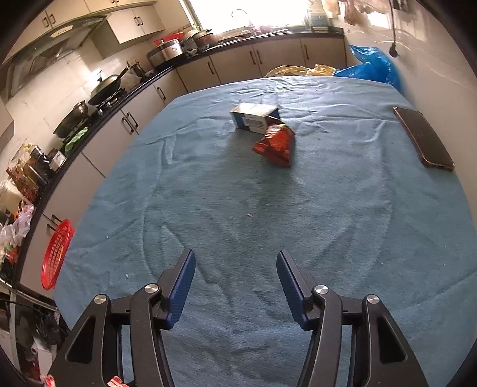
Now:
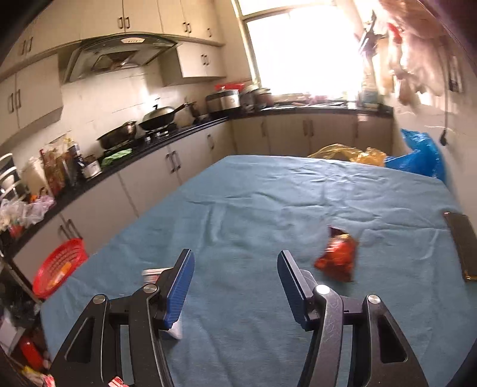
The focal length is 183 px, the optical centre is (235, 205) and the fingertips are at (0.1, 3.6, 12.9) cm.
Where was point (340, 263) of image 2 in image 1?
[278, 148]
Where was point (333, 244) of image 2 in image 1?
[270, 131]
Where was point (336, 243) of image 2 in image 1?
[273, 131]
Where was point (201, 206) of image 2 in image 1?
[155, 144]
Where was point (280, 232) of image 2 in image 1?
[222, 140]
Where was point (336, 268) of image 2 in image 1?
[274, 153]
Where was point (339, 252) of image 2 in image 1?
[277, 139]
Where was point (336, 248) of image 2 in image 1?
[273, 135]
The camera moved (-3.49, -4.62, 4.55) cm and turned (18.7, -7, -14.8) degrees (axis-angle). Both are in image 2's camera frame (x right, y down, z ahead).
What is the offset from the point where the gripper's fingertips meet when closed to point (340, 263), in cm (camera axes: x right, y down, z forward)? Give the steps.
Same point in image 1: (278, 148)
Lens distortion: too large to triangulate
Estimated depth ≈ 15.8 cm
Right of the camera ≈ 10.8 cm
Down from the camera ≈ 5.9 cm
From the fingertips = (right, down, depth) - fingertips = (10.8, 5.9, 15.8) - (0.1, 3.6, 12.9) = (10.7, 2.3, 2.9) cm
Between the fingers? no
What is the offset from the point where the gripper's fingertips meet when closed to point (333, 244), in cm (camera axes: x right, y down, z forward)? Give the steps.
Same point in image 1: (270, 131)
Lens distortion: too large to triangulate
Estimated depth ≈ 17.5 cm
Right of the camera ≈ 10.7 cm
Down from the camera ≈ 4.2 cm
From the fingertips = (right, down, depth) - fingertips = (10.7, 4.2, 17.5) - (0.1, 3.6, 12.9) = (10.6, 0.6, 4.6) cm
Between the fingers? no
